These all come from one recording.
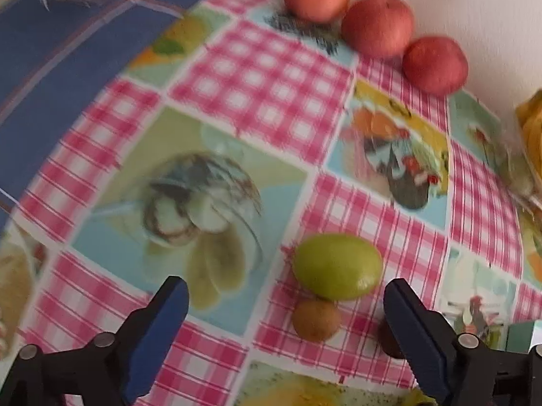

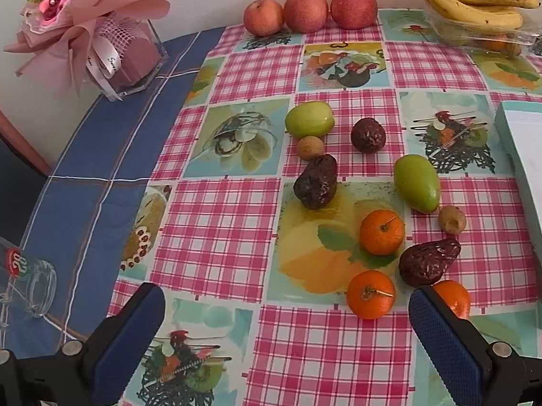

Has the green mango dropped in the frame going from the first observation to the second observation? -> No
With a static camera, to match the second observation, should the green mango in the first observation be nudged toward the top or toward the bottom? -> Toward the top
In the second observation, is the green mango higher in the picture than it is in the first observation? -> Yes
